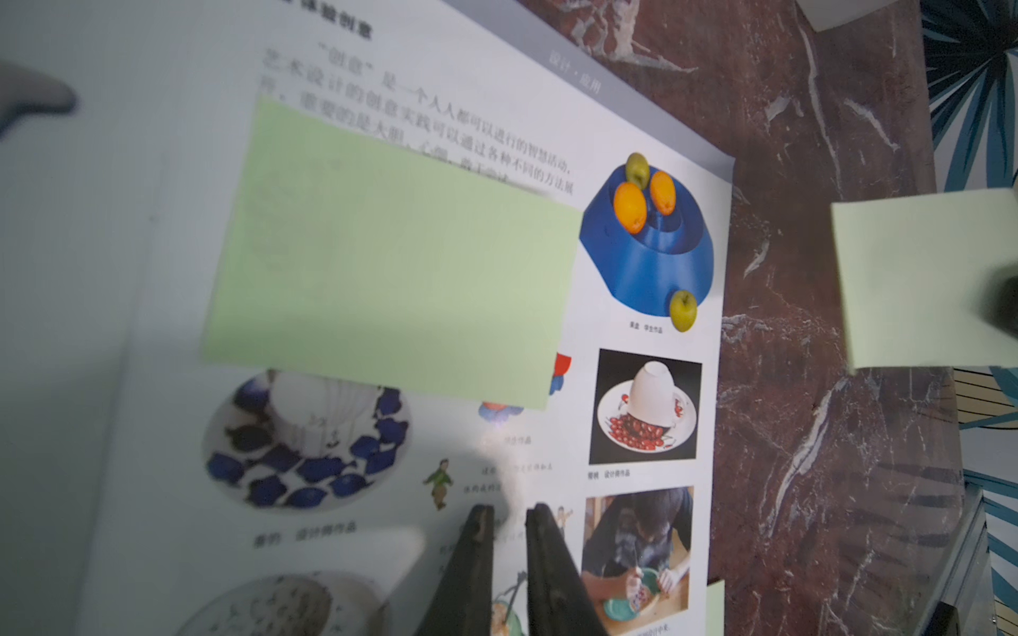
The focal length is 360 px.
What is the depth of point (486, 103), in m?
0.101
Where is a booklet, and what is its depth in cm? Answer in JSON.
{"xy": [291, 491], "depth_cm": 7.4}
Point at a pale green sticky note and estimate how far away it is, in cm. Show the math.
Position in the image: (397, 266)
Edges: (229, 227), (566, 297)
Apparent size = sqrt((566 - 229)^2 + (297 - 227)^2) = 344 px
True size: about 8.5 cm
Distance from the camera = focal length * true size / apparent size = 360 * 8.5 / 344 = 8.9 cm
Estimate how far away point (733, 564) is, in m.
0.161
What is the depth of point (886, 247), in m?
0.113
